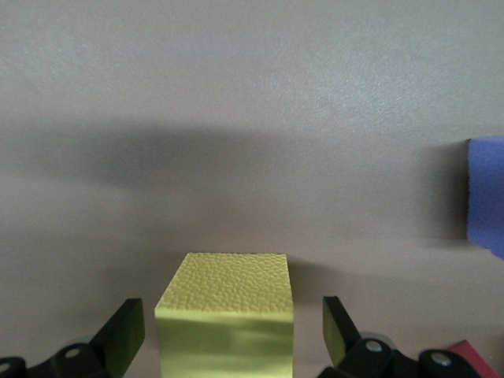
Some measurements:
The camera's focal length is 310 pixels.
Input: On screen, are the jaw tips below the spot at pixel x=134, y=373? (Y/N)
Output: N
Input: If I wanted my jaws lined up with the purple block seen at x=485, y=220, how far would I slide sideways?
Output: Right by 5.2 inches
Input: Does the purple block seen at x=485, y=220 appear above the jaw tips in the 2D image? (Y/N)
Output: Y
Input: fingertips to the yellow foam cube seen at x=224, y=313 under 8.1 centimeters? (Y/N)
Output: Y
